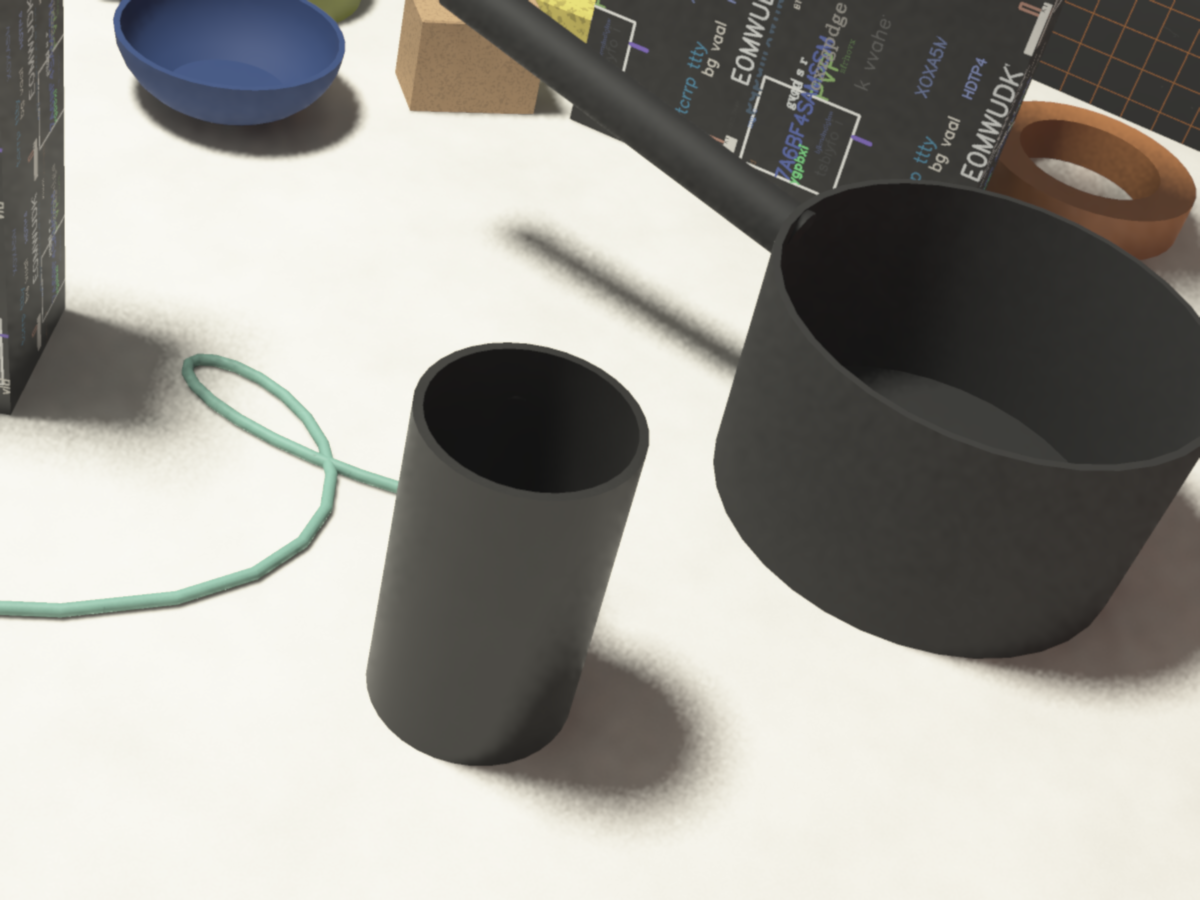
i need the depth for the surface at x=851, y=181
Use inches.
30.4 inches

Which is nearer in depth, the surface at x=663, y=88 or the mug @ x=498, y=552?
the mug @ x=498, y=552

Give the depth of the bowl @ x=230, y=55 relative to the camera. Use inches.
31.1 inches

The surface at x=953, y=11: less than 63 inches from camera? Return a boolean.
true

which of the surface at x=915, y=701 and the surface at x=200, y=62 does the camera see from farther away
the surface at x=200, y=62

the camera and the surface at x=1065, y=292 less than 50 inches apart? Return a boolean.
true

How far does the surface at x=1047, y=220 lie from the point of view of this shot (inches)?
25.7 inches

